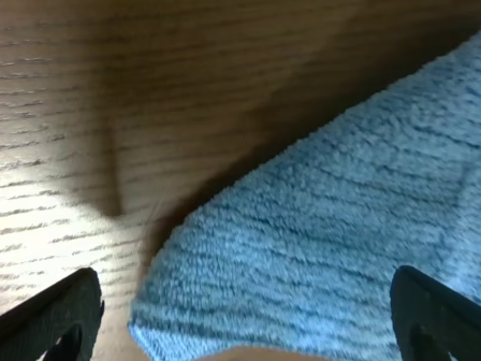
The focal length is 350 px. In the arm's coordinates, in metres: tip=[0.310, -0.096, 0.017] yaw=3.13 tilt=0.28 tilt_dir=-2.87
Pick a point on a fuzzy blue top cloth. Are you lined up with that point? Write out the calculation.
Fuzzy blue top cloth: at (433, 184)
Going straight down, the gripper lands at: (231, 272)
Error right in the picture ≈ 0.066 m
Error up in the picture ≈ 0.022 m
Picture right, in the arm's axes = (cos(yaw), sin(yaw)) = (cos(3.13), sin(3.13)) = (-1.000, 0.012)
Picture up, in the arm's axes = (-sin(yaw), cos(yaw)) = (-0.012, -1.000)
Move = error right * picture right + error up * picture up = 0.066 * (-1.000, 0.012) + 0.022 * (-0.012, -1.000) = (-0.066, -0.021) m
Goal = tip + move = (0.310, -0.096) + (-0.066, -0.021) = (0.244, -0.117) m
Length of the move = sqrt((-0.066)^2 + (-0.021)^2) = 0.069 m
Lined up (within 0.02 m)? 0.069 >= 0.02, so no
